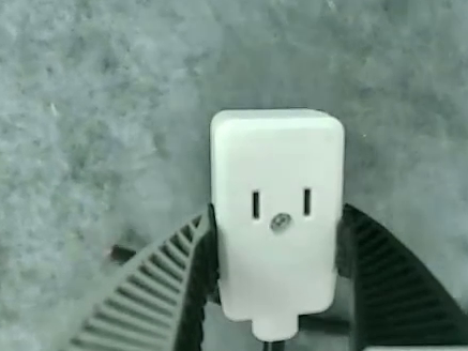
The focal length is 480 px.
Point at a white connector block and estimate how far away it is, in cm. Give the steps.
Position in the image: (276, 158)
Edge pixels: (217, 225), (336, 225)
Span in pixels = 336 − 217 = 119 px
Actual span ≈ 2.8 cm
Depth = focal length × actual span / span in pixels = 480 × 2.8 / 119 = 11.3 cm
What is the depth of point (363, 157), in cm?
13.4
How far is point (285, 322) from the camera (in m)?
0.116
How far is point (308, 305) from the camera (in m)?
0.117
